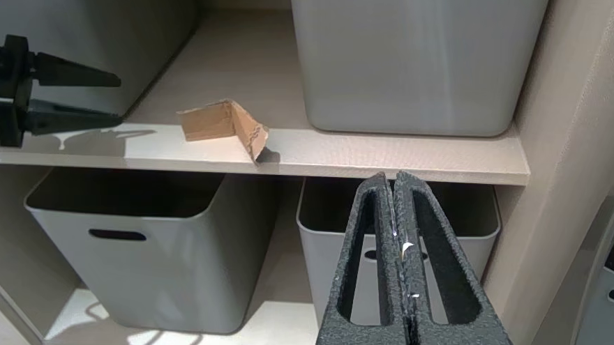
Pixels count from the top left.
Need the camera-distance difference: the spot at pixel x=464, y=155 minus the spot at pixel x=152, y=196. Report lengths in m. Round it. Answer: -0.46
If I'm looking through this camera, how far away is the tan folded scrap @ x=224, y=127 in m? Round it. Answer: 0.54
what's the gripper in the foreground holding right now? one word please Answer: nothing
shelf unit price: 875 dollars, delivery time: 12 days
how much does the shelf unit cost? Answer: 875 dollars
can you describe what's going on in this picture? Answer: a pale shelving unit holds several grey bins on two levels, and a small folded piece of brown cardboard sits near the edge of the upper shelf. a dark gripper with closed fingers reaches in from the bottom, and another dark gripper pokes in from the left.
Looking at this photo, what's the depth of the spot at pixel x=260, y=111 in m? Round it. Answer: 0.57
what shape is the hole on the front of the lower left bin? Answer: a rounded oblong slot
